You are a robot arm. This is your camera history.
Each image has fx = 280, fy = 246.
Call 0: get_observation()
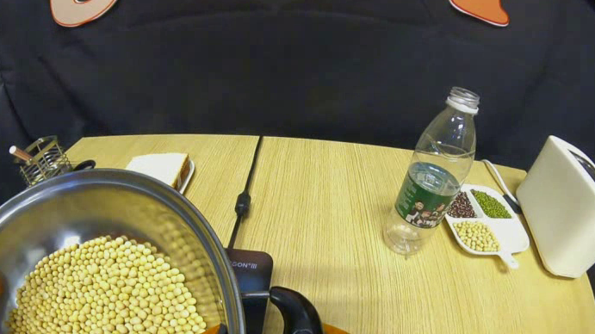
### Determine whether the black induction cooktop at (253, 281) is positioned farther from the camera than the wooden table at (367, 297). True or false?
False.

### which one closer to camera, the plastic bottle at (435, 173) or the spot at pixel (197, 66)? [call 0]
The plastic bottle at (435, 173).

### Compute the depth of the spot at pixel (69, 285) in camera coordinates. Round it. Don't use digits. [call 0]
Thirteen centimetres.

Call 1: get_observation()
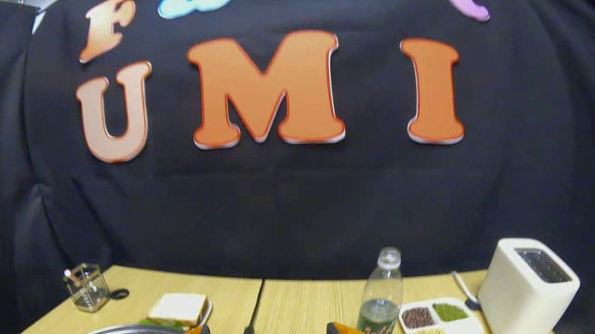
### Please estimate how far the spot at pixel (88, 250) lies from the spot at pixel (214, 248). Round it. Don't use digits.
Forty-six centimetres.

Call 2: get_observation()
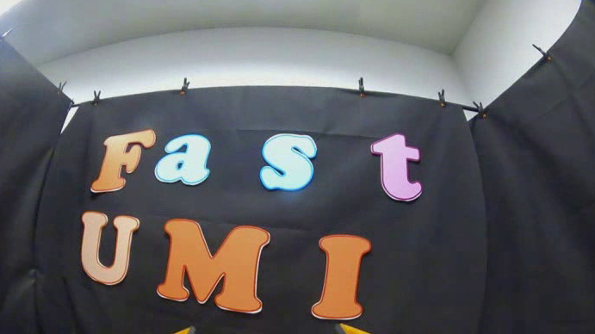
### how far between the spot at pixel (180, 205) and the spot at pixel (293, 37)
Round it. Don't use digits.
One hundred thirty-nine centimetres.

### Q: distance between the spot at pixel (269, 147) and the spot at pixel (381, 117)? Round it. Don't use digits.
Thirty-four centimetres.

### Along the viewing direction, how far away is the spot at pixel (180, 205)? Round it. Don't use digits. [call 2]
Sixty-nine centimetres.

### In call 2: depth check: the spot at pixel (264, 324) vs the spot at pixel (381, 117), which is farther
The spot at pixel (381, 117).

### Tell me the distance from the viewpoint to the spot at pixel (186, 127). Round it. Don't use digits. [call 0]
Sixty centimetres.

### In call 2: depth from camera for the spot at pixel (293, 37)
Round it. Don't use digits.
One hundred fifty-five centimetres.

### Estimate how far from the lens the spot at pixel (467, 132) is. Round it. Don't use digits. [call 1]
Sixty centimetres.

